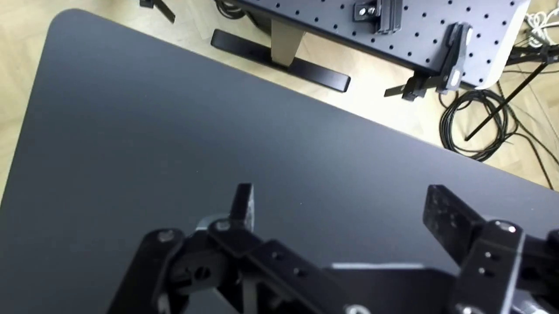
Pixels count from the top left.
Estimate how far from the lens the tabletop located at (x=131, y=144) is. Roughly is fine. Spell it out.
=> sixty-five centimetres
How far into the scene is the spot at (x=165, y=152), counting from the camera? Roughly is fine. Spell it out.
=> sixty-five centimetres
The spot at (x=308, y=256) and the tabletop located at (x=131, y=144): distance? Roughly is fine. Spell it out.
=> forty-three centimetres
